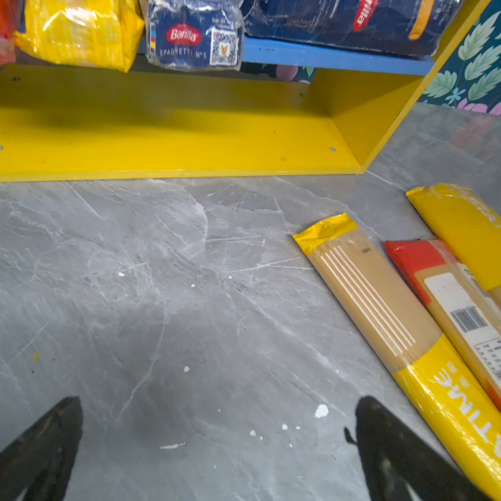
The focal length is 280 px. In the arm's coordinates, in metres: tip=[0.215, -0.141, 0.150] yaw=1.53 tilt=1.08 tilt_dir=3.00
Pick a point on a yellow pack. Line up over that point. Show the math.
Yellow pack: pixel (76, 32)
Spot straight below the gripper: (184, 442)
Error right in the image: about -0.086 m
Error up in the image: about 0.182 m
Image right, in the arm's axes = (cos(yaw), sin(yaw)) = (cos(1.53), sin(1.53)) = (0.041, 0.999)
Image up, in the arm's axes = (-sin(yaw), cos(yaw)) = (-0.999, 0.041)
Move = error right * image right + error up * image up = -0.086 * (0.041, 0.999) + 0.182 * (-0.999, 0.041) = (-0.185, -0.078) m
New position = tip + move = (0.215, -0.141) + (-0.185, -0.078) = (0.030, -0.219) m
Length of the move = sqrt((-0.185)^2 + (-0.078)^2) = 0.201 m
Lined up already (within 0.02 m)? 0.201 >= 0.02, so no
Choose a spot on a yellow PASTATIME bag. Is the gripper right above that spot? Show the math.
Yellow PASTATIME bag: pixel (402, 332)
Spot straight below the gripper: (184, 442)
Error right in the image: about 0.195 m
Error up in the image: about 0.077 m
Image right, in the arm's axes = (cos(yaw), sin(yaw)) = (cos(1.53), sin(1.53)) = (0.041, 0.999)
Image up, in the arm's axes = (-sin(yaw), cos(yaw)) = (-0.999, 0.041)
Move = error right * image right + error up * image up = 0.195 * (0.041, 0.999) + 0.077 * (-0.999, 0.041) = (-0.069, 0.198) m
New position = tip + move = (0.215, -0.141) + (-0.069, 0.198) = (0.146, 0.057) m
Length of the move = sqrt((-0.069)^2 + 0.198^2) = 0.210 m
Lined up (within 0.02 m)? 0.210 >= 0.02, so no
